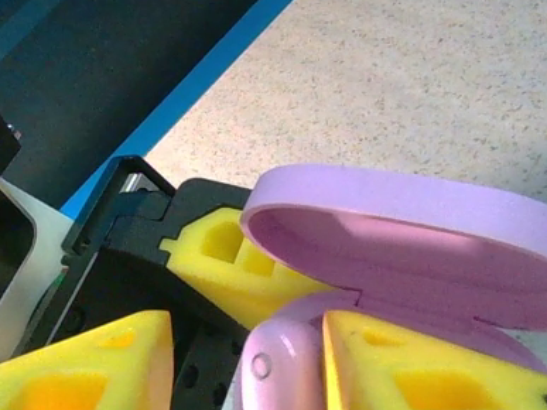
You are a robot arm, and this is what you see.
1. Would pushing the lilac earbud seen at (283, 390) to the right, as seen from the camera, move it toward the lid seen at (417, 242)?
yes
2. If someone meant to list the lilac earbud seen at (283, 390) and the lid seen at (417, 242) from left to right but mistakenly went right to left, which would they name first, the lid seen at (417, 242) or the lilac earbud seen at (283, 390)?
the lid
